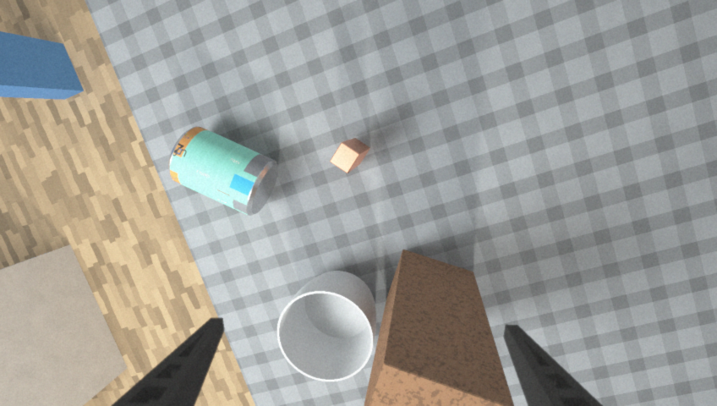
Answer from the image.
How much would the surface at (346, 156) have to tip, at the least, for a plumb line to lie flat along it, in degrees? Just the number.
90

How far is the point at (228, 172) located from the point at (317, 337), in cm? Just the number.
24.9

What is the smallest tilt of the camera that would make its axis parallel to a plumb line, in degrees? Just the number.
15

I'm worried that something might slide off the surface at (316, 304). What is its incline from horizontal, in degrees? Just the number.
0

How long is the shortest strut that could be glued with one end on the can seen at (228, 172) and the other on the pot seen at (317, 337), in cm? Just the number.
10.7

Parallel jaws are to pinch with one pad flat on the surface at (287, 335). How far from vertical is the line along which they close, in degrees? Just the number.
89

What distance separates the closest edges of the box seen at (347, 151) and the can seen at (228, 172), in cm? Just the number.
8.0

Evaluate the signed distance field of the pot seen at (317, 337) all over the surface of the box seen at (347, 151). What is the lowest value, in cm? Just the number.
13.6

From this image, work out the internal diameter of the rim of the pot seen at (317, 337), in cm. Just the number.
10.9

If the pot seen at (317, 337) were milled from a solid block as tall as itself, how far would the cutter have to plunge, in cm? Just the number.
8.3

